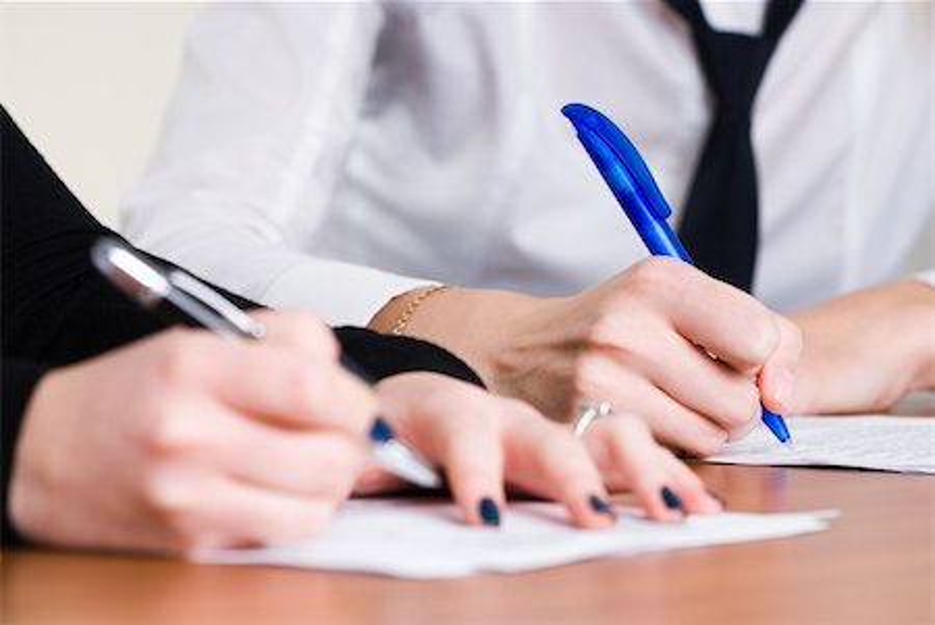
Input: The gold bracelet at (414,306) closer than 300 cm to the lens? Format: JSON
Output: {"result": true}
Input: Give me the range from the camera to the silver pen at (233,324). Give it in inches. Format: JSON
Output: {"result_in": 30.2}
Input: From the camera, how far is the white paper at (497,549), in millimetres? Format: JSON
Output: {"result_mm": 778}
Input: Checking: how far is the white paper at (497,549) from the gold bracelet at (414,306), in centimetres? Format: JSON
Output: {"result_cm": 38.6}
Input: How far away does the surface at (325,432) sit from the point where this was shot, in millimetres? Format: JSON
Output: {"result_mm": 746}
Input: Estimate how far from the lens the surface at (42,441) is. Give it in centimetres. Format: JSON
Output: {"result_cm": 75.5}
